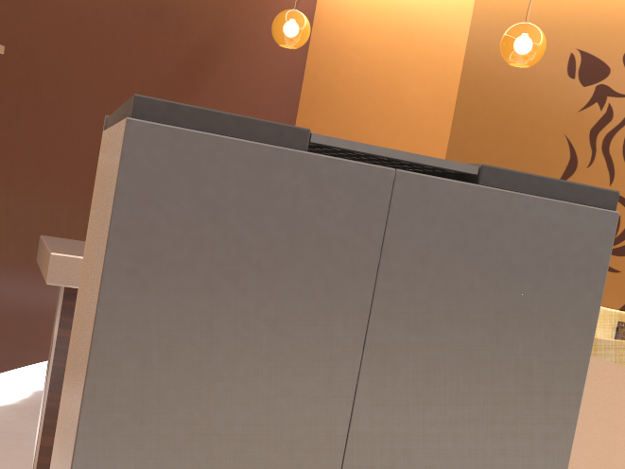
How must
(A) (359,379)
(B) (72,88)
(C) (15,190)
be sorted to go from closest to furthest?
(A) (359,379) < (C) (15,190) < (B) (72,88)

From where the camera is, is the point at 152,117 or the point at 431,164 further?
the point at 431,164

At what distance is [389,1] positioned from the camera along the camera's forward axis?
7.49m

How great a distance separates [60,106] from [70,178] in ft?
1.55

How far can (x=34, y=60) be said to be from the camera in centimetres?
458

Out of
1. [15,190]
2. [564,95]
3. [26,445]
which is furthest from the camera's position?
[564,95]

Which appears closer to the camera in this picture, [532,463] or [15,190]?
[532,463]

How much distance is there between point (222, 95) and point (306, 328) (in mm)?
6485

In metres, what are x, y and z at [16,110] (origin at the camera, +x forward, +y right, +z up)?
(4.48, -1.58, 0.66)

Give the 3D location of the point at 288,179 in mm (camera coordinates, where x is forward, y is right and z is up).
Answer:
(409, -12, 27)

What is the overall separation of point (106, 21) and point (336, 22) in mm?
2980

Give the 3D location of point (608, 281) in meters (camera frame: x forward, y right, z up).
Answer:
(6.52, 2.30, -0.36)

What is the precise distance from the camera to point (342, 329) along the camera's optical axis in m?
0.42

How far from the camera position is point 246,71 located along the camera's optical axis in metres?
7.01

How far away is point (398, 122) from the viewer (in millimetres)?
7401

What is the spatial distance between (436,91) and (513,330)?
698 cm

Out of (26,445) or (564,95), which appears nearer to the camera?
(26,445)

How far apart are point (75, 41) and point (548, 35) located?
151 inches

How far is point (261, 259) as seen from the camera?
1.34ft

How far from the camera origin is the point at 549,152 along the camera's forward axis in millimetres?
6772

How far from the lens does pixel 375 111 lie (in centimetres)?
751

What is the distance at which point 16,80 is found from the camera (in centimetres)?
444

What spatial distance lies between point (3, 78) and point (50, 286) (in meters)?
1.40
